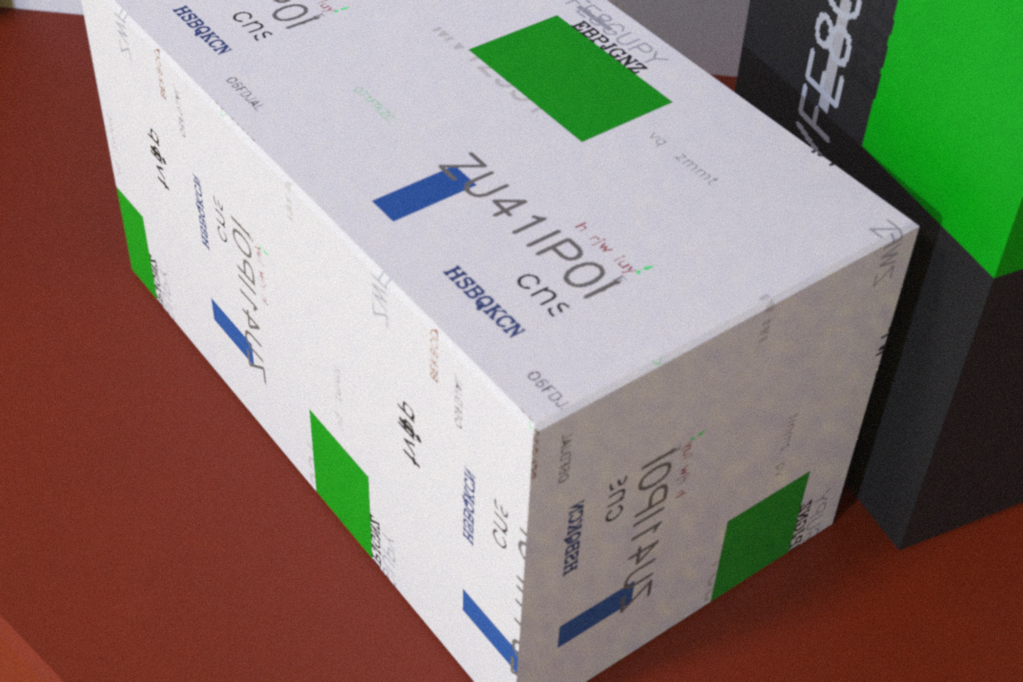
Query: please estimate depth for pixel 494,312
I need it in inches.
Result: It's roughly 8.5 inches from the lens.
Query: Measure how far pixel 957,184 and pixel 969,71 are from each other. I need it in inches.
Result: Somewhere around 0.7 inches.
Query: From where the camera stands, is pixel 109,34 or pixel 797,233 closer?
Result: Closer: pixel 797,233
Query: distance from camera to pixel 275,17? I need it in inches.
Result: Pixel 275,17 sits about 10.5 inches away.
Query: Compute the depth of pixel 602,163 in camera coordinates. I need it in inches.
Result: Close to 9.5 inches.
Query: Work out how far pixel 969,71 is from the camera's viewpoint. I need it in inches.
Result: Roughly 8.9 inches.
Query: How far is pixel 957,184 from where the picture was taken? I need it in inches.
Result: It's 9.3 inches away.
